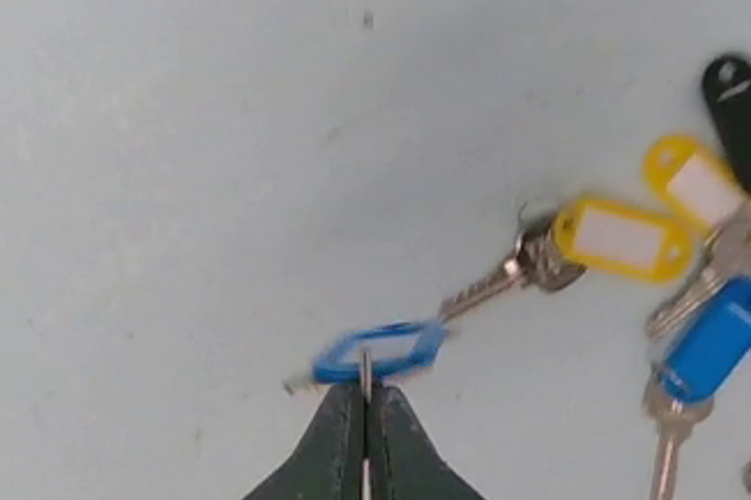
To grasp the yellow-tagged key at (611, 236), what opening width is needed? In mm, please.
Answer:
22mm.
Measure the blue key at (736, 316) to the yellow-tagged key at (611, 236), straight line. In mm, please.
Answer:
51mm.
